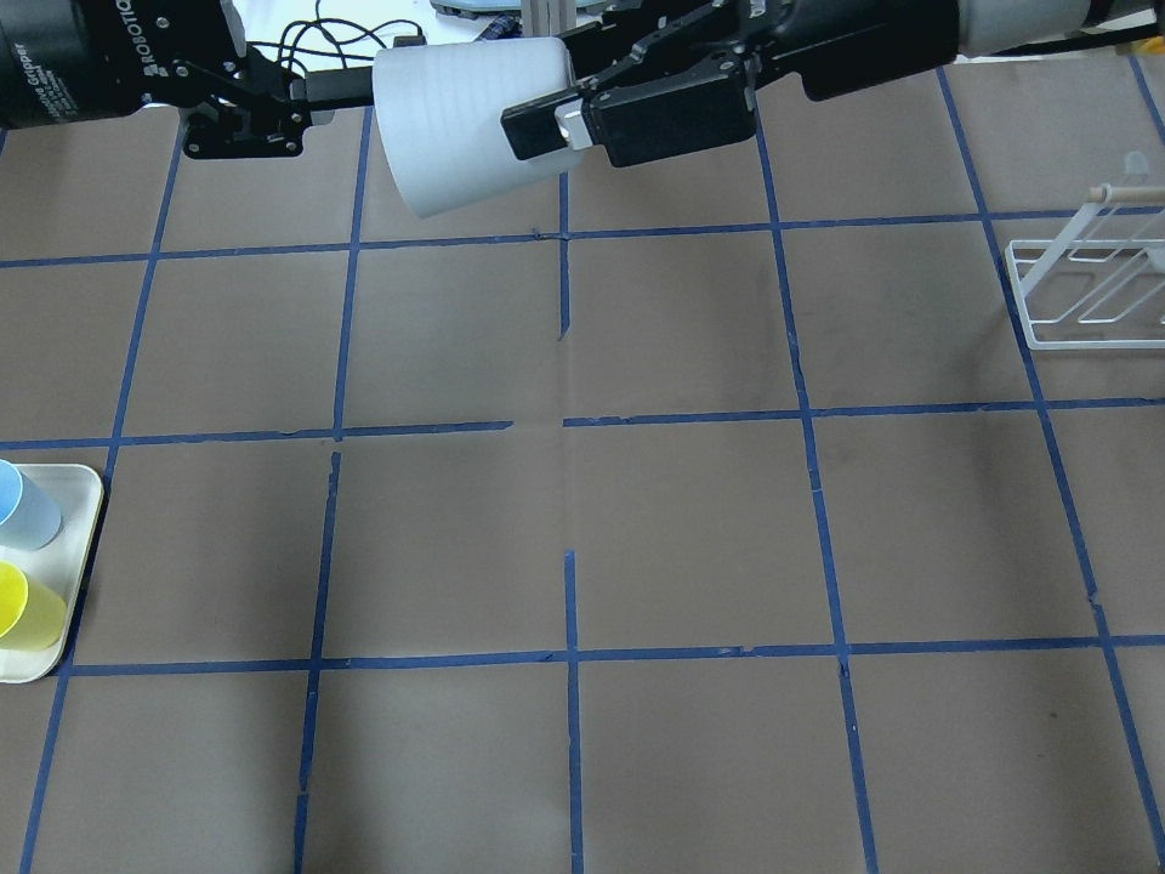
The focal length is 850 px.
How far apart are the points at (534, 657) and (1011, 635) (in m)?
0.44
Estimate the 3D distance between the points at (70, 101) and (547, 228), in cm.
66.1
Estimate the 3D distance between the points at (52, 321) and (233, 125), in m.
0.69
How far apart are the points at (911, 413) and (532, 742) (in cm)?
49.8
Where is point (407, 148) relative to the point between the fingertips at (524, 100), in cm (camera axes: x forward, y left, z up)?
-2.0, 5.1, -2.9
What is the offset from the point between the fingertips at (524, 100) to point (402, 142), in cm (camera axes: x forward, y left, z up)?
-2.1, 5.3, -2.7
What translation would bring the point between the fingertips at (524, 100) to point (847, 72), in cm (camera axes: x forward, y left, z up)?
-6.2, -12.7, -1.4
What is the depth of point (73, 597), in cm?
82.9
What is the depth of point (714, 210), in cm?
98.5
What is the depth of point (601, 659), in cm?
78.1
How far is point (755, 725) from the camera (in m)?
0.75
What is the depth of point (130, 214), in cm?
103.5
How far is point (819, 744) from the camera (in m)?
0.74
